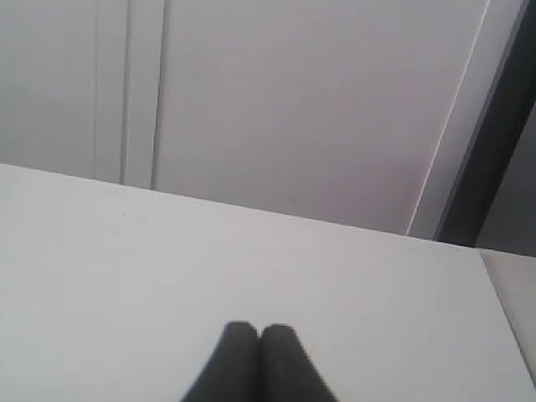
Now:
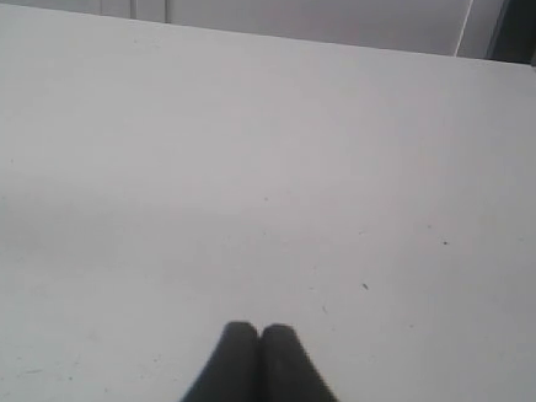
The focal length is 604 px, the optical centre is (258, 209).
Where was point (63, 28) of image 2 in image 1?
[57, 198]
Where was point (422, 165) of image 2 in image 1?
[369, 374]
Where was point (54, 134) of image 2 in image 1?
[40, 333]
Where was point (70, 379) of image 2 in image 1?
out of view
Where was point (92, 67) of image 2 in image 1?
[81, 247]
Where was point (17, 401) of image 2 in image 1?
out of view
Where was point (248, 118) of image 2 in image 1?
[218, 313]
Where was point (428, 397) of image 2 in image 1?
out of view
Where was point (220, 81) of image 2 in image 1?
[196, 266]
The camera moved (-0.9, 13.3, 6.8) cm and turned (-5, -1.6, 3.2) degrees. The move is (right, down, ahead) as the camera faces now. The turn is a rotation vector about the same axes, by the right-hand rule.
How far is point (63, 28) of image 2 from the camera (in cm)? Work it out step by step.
Match in image 1: (57, 198)
Lens distortion: small
Without the rotation = (57, 198) rotated by (5, 1.6, -3.2) degrees = (73, 156)
Shift in y = 156 - 28 = 128 px
Pixels from centre = 156 - 209 = -53 px
Depth = (focal length * move down - pixels from centre * move ahead) / shift = (604 * 13.3 - (-53) * 6.8) / 128 = (8033.2 - (-360.4)) / 128 = 8393.6 / 128 = 65.6 cm
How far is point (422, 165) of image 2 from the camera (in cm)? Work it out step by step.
Match in image 1: (369, 374)
Lens distortion: small
Without the rotation = (369, 374) rotated by (5, 1.6, -3.2) degrees = (392, 313)
Shift in y = 313 - 165 = 148 px
Pixels from centre = 313 - 209 = 104 px
Depth = (focal length * move down - pixels from centre * move ahead) / shift = (604 * 13.3 - 104 * 6.8) / 148 = (8033.2 - 707.2) / 148 = 7326 / 148 = 49.5 cm
